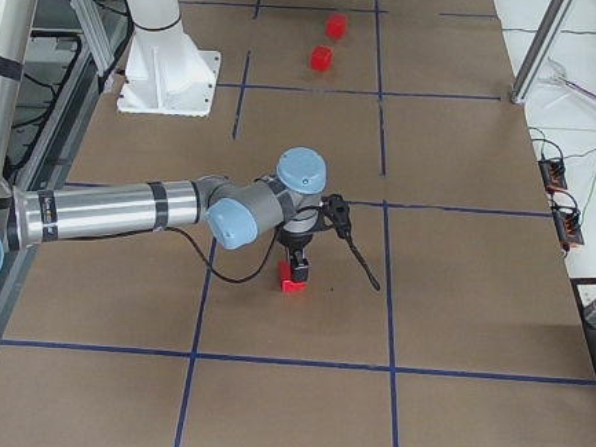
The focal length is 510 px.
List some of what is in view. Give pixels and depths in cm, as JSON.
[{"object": "orange black connector box one", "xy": [552, 169], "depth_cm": 138.7}, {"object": "orange black connector box two", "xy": [566, 217], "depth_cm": 129.7}]
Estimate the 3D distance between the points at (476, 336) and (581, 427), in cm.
23.7
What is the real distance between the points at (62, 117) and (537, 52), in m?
2.104
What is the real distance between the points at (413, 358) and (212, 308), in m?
0.426
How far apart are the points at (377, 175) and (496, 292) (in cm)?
39.8
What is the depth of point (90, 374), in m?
1.002
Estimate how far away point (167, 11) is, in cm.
124.7
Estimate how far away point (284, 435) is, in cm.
93.6
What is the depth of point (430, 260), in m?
1.148
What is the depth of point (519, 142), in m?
1.355
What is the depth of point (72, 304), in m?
1.088
